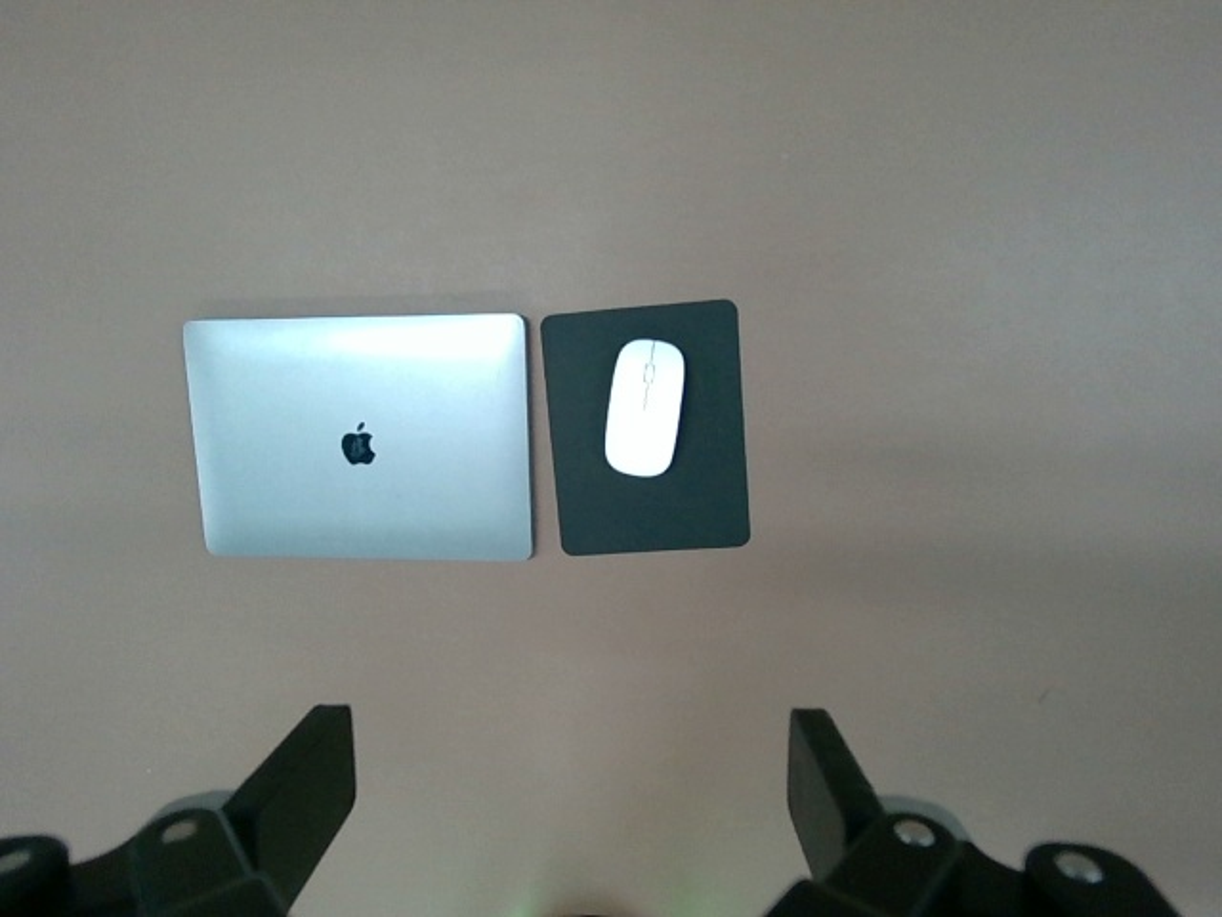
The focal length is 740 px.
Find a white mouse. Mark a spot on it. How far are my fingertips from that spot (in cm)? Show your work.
Where the fingertips would meet: at (570, 746), depth ≈ 16.4 cm
White mouse: at (646, 383), depth ≈ 60.3 cm
Forward = object depth - fingertip depth = 60.3 - 16.4 = 43.9 cm
Right of the fingertips ≈ 3.4 cm
Down from the fingertips ≈ -13.0 cm
Straight-line distance = sqrt(forward^2 + right^2 + down^2) = sqrt(43.9^2 + 3.4^2 + (-13.0)^2) = 45.9 cm
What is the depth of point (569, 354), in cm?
62.4
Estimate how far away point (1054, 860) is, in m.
0.10
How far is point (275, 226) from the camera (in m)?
0.63
